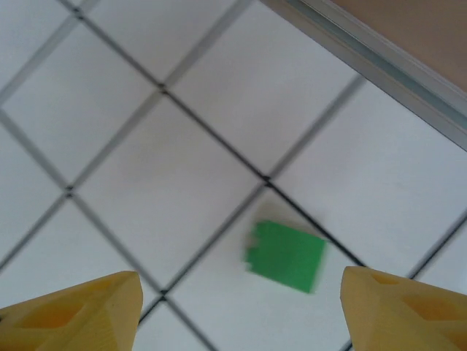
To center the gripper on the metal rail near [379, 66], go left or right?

right

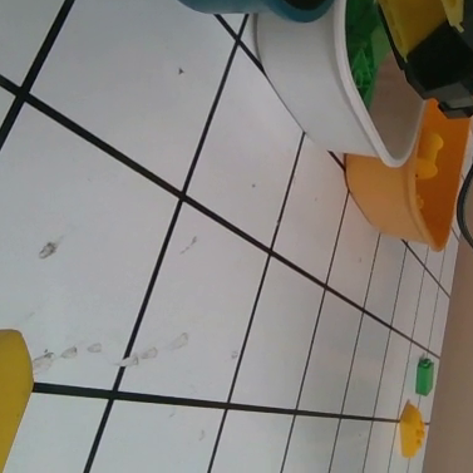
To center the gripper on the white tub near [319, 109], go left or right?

right

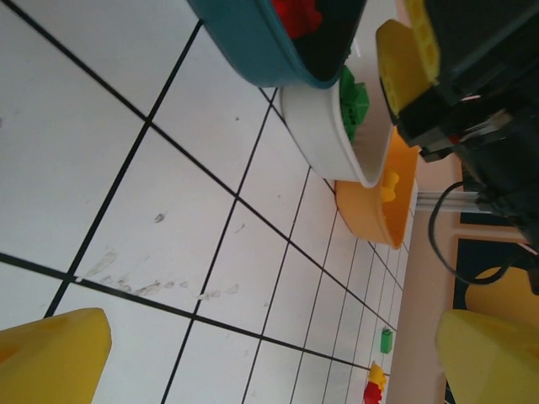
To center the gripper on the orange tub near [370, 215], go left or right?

right

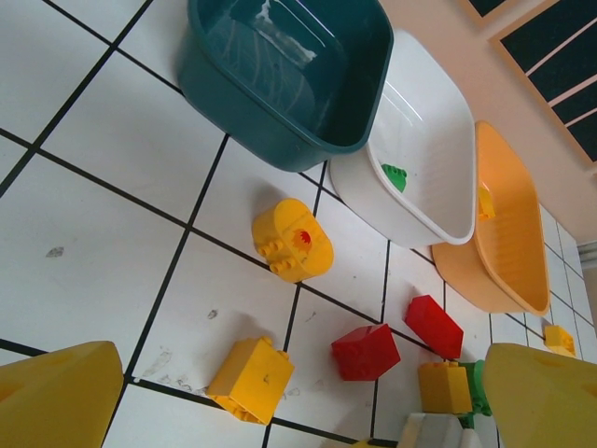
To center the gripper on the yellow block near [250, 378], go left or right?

left

